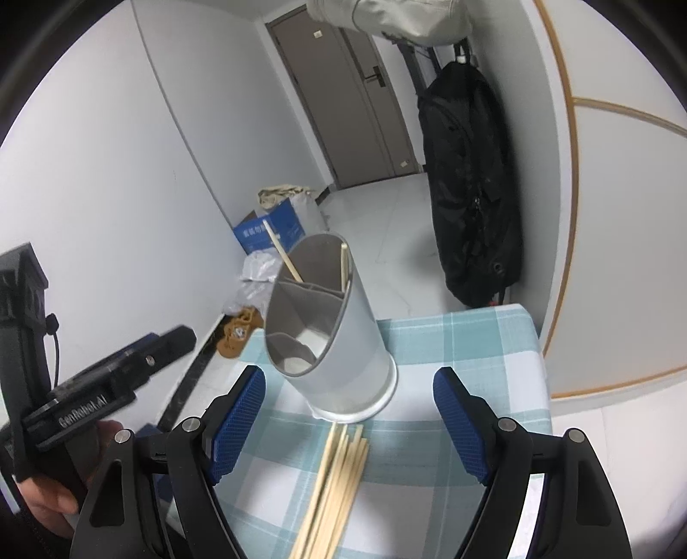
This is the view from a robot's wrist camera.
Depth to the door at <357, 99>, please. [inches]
73 in

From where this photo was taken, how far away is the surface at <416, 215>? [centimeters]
155 cm

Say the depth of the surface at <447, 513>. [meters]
0.16 m

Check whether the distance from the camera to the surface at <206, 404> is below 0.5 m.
No

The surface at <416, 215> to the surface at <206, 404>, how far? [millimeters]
1526 mm

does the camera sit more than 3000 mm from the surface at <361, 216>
No

